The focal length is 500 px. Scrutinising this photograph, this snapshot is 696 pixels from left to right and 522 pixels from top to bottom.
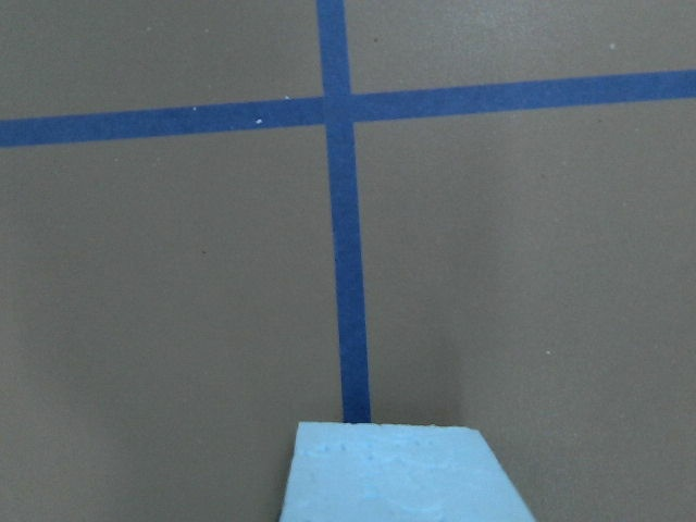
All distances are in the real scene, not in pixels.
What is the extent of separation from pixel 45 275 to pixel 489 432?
170 millimetres

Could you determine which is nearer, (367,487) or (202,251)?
(367,487)

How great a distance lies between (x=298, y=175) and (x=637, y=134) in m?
0.122

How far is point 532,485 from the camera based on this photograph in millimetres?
179

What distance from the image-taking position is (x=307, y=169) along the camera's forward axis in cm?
18.1

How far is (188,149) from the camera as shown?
18.1 centimetres

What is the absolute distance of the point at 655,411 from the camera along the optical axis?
0.585ft

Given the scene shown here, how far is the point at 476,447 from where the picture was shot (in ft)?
0.475

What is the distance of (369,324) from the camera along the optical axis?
0.591ft

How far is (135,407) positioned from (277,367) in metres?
0.054

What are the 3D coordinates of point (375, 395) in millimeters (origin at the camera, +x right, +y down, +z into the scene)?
(10, 49, 180)

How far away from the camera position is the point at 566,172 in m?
0.179

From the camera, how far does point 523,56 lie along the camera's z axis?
17.9 centimetres

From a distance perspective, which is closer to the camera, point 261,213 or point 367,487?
point 367,487

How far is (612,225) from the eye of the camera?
7.03 inches

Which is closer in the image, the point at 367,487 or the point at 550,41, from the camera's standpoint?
the point at 367,487

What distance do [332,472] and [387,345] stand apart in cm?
6.0

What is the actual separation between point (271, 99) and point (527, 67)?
0.093 meters

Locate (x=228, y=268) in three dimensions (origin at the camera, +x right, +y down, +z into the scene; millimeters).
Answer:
(-43, 3, 181)

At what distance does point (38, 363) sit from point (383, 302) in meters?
0.127

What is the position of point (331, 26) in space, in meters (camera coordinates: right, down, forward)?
(-0.006, -0.084, 0.180)
